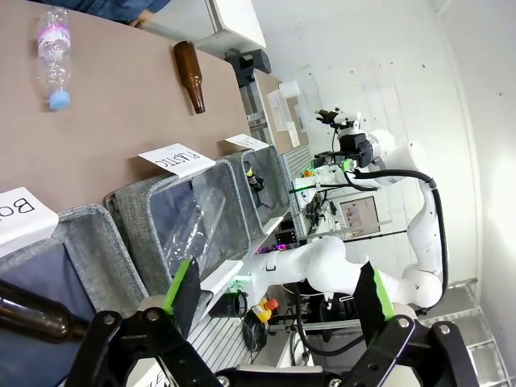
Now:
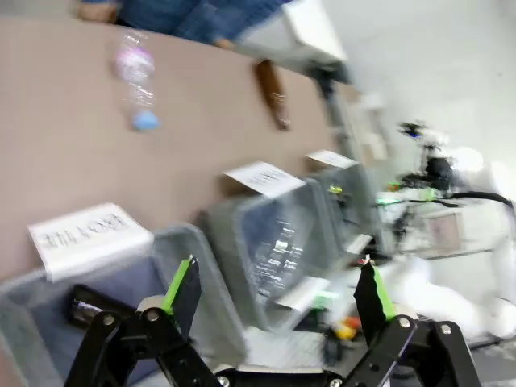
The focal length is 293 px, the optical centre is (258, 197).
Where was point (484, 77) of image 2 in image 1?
[406, 71]
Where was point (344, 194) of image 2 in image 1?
[258, 177]
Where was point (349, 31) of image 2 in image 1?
[273, 20]
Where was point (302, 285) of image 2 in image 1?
[221, 268]
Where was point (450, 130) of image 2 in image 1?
[367, 119]
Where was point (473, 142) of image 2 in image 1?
[391, 131]
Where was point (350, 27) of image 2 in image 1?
[274, 17]
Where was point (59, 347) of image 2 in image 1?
out of view
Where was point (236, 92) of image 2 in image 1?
[152, 72]
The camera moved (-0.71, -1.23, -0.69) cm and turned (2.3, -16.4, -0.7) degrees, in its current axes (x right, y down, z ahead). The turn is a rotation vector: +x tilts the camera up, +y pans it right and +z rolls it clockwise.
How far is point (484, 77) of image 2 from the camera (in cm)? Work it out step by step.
Same point in image 1: (406, 71)
Lens distortion: too large to triangulate
Depth ~ 228.2 cm
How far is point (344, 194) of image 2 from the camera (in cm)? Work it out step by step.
Same point in image 1: (258, 177)
Lens distortion: small
Without the rotation = (258, 177) rotated by (-2.3, 16.4, 0.7) degrees = (344, 189)
Disparity in y = 189 - 194 = -5 px, too small to triangulate
Depth ~ 95.4 cm
